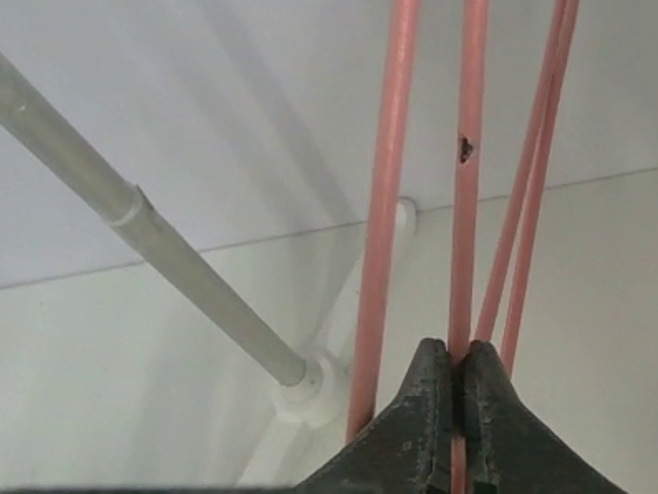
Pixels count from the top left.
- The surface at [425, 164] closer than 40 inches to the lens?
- Yes
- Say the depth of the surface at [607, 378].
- 18.9 inches
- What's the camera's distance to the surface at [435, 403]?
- 4.1 inches
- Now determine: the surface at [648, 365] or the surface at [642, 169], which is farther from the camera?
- The surface at [642, 169]
